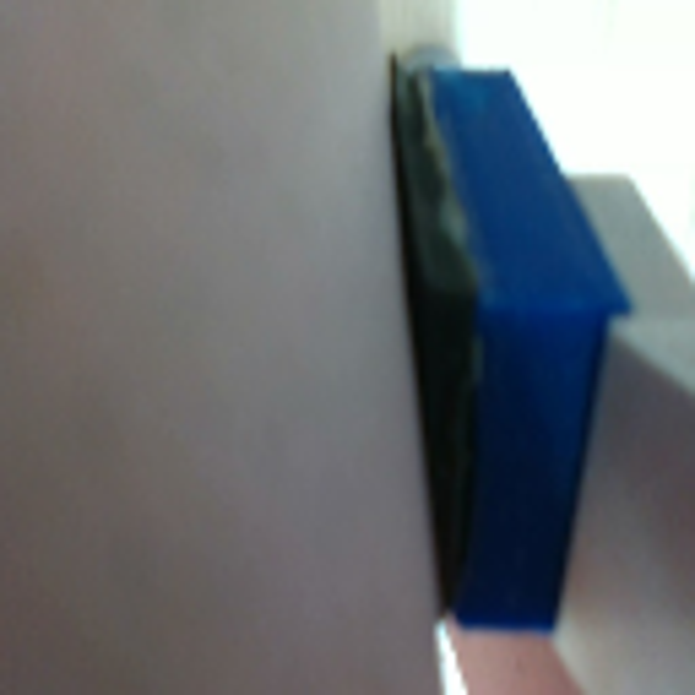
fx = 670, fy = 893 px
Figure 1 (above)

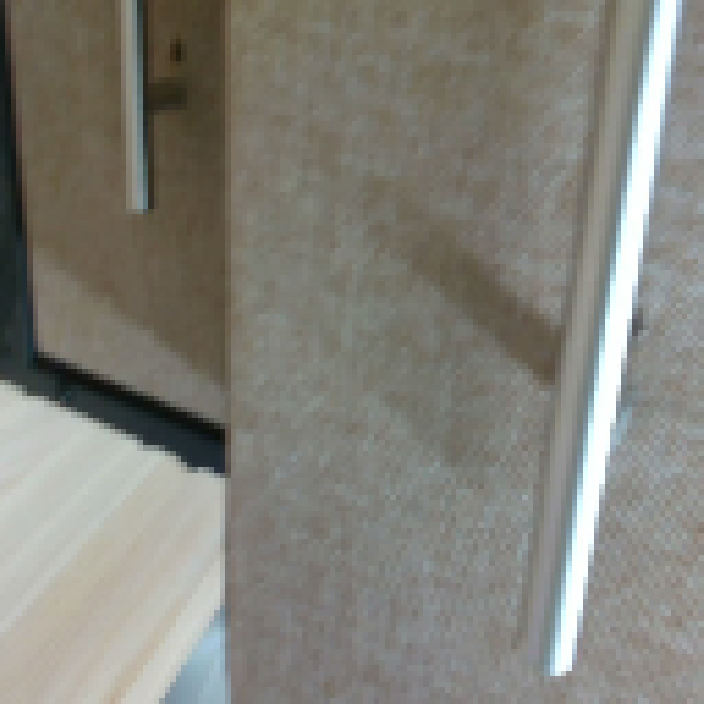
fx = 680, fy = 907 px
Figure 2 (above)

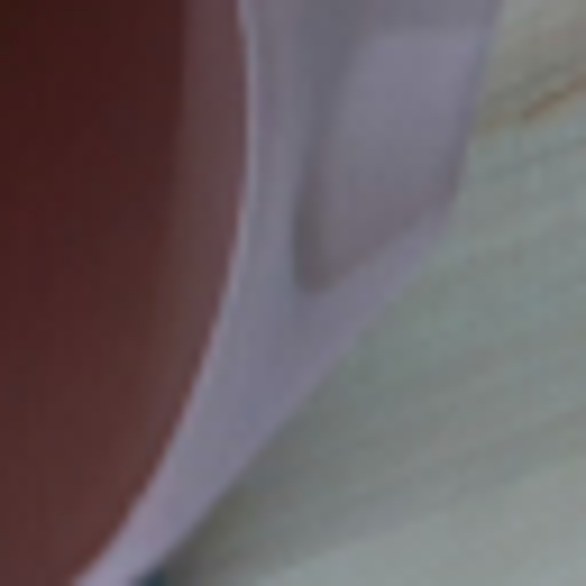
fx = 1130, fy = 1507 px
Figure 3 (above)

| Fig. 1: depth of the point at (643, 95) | 581 millimeters |
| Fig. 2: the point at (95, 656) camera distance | 557 millimeters |
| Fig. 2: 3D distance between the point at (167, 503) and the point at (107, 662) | 110 millimeters |
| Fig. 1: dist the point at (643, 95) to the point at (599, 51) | 48 millimeters |
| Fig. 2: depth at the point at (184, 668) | 705 millimeters |
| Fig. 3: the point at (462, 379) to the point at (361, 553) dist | 41 millimeters |
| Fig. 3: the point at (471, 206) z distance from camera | 221 millimeters |
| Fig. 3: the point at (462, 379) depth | 240 millimeters |
